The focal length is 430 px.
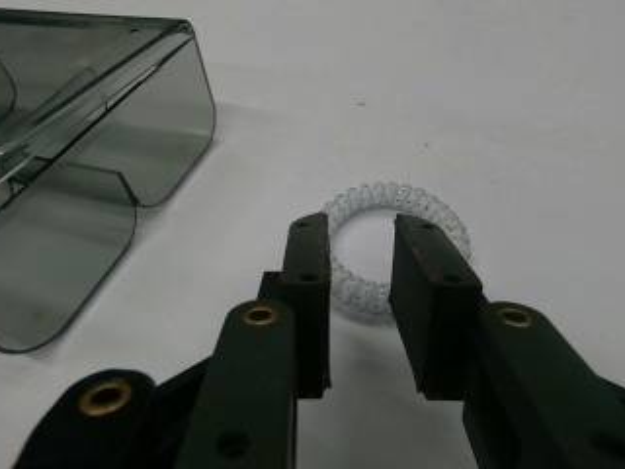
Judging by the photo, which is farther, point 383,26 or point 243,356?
point 383,26

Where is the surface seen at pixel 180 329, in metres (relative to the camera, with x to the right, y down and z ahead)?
(-0.040, 0.029, 0.129)

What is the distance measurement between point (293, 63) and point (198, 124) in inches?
3.44

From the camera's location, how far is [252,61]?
9.42 inches

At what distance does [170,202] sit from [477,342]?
132mm

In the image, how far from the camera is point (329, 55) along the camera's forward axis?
0.24 metres

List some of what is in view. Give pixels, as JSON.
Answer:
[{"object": "hair tie", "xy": [399, 190]}, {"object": "box", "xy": [59, 196]}]

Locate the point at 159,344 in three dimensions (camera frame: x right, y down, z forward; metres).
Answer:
(-0.045, 0.033, 0.126)

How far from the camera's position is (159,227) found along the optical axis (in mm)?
159

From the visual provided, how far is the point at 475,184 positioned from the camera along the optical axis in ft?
0.52

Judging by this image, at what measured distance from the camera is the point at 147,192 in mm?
152

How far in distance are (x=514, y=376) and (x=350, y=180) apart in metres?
0.12

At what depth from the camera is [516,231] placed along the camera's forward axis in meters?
0.14

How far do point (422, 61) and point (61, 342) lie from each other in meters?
0.20

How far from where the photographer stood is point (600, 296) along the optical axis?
4.80 inches

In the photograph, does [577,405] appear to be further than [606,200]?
No

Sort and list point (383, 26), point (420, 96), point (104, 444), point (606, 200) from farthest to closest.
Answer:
point (383, 26), point (420, 96), point (606, 200), point (104, 444)

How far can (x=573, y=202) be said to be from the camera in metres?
0.15
